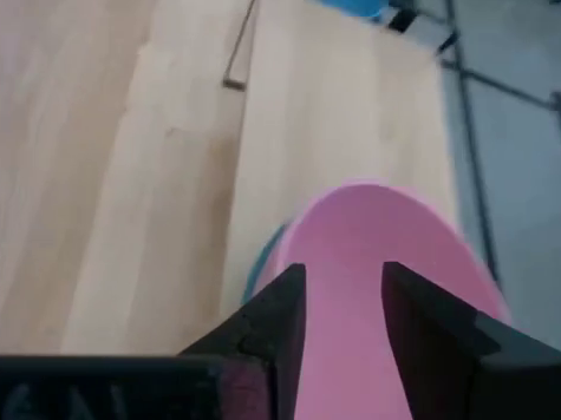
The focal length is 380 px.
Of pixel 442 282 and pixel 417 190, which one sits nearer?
pixel 442 282

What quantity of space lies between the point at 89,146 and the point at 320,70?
238 mm

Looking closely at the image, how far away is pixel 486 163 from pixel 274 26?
1.883 m

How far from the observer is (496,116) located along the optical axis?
80.80 inches

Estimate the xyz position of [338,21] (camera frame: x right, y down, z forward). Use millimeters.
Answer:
(55, -176, 353)

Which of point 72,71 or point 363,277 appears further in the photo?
point 72,71

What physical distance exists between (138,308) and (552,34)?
3.368 metres

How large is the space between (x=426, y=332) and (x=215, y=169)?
1.216 feet

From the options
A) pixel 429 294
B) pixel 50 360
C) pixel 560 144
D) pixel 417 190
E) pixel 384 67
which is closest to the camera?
pixel 50 360

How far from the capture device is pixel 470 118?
1.972 m

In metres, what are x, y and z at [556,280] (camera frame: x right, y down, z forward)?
(1.342, 0.341, 1.744)

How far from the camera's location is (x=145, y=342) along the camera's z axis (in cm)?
34.2

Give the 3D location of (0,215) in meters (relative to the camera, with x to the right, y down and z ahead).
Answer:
(-0.240, 0.005, 0.341)

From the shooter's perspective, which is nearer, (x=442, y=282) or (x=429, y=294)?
(x=429, y=294)

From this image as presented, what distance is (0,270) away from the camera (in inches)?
12.86

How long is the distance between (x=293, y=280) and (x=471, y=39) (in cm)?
267.0

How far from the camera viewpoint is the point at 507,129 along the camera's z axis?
2.046 m

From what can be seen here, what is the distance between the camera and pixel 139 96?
425mm

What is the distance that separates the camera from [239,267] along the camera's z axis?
0.240 metres

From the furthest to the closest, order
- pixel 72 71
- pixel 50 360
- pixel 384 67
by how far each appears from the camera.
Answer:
pixel 72 71, pixel 384 67, pixel 50 360

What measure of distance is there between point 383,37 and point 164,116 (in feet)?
0.800

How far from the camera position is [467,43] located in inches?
87.02

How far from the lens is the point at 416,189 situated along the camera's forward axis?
312mm
